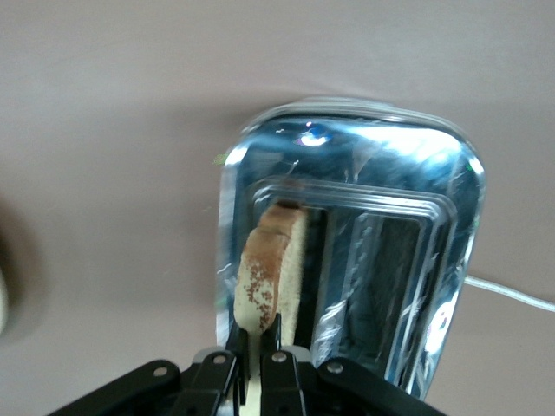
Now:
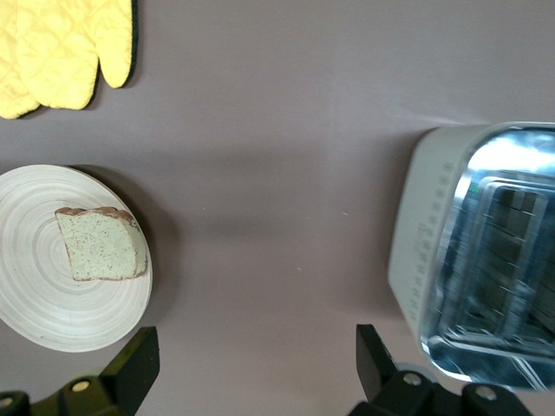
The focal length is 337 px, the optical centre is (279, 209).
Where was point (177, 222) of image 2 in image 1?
[31, 223]
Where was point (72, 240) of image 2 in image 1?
out of view
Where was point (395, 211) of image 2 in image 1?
hidden
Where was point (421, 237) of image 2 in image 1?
hidden
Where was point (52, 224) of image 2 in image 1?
out of view
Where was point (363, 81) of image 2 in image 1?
[204, 45]
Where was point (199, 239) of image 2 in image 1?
[58, 241]
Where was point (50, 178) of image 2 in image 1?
out of view
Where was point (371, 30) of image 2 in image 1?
out of view
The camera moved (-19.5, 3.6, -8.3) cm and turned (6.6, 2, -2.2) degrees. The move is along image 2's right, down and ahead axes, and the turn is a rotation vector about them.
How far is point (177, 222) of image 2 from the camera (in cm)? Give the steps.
Match in image 1: (31, 223)
Lens distortion: small
With the camera's turn undone = (31, 223) rotated by (-6.6, -2, 2.2) degrees = (9, 253)
Parallax in x = 9 - 177 = -168 px
Pixels from centre = 9 - 279 = -270 px
Depth = (focal length * move right - pixels from centre * move ahead) / parallax = (337 * (-19.5) - (-270) * (-8.3)) / (-168) = (-6571.5 - 2241) / (-168) = -8812.5 / (-168) = 52.5 cm
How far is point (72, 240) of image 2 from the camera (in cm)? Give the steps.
Match in image 1: out of view, so can't triangulate
Depth by eye ~ 50.1 cm
